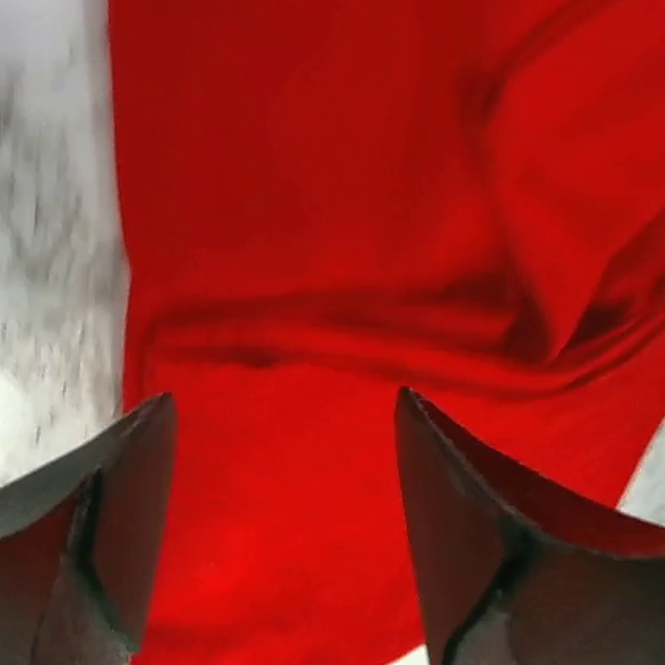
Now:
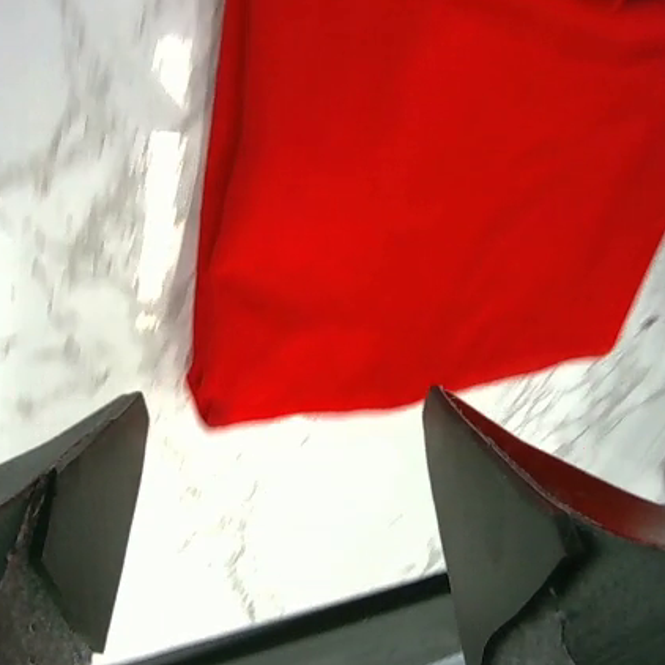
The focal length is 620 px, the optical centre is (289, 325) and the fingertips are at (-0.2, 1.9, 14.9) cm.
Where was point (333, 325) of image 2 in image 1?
[269, 631]
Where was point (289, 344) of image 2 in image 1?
[222, 657]
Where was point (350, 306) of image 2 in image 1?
[287, 612]
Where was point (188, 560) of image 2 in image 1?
out of view
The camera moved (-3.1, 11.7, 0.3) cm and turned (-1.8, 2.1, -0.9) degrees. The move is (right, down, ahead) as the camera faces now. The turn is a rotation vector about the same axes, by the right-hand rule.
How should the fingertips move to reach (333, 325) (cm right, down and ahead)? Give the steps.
Same point in image 1: (269, 631)
Lens distortion: small
With the camera's turn undone = (269, 631) rotated by (1.8, -2.1, 0.9) degrees = (242, 607)
Disparity in y = 607 - 325 = 282 px
Pixels from centre = 607 - 325 = 282 px
Depth = (focal length * move down - pixels from centre * move ahead) / disparity = (620 * 11.7 - 282 * 0.3) / 282 = (7254 - 84.6) / 282 = 7169.4 / 282 = 25.4 cm
Right of the camera = (x - centre x) * depth / focal length = (333 - 289) * 25.4 / 620 = 1.8 cm
Down from the camera = (y - centre y) * depth / focal length = (325 - 325) * 25.4 / 620 = 0.0 cm
From the fingertips = (right, down, depth) - fingertips = (1.8, 0.0, 25.4) - (-0.2, 1.9, 14.9) = (2.0, -1.9, 10.5) cm
Between the fingers? no
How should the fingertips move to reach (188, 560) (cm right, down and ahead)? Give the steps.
Same point in image 1: out of view, so can't triangulate
Depth by eye: about 33.5 cm
Right of the camera = (x - centre x) * depth / focal length = (188 - 289) * 33.5 / 620 = -5.5 cm
Down from the camera = (y - centre y) * depth / focal length = (560 - 325) * 33.5 / 620 = 12.7 cm
From the fingertips = (right, down, depth) - fingertips = (-5.5, 12.7, 33.5) - (-0.2, 1.9, 14.9) = (-5.3, 10.8, 18.6) cm
Between the fingers? no
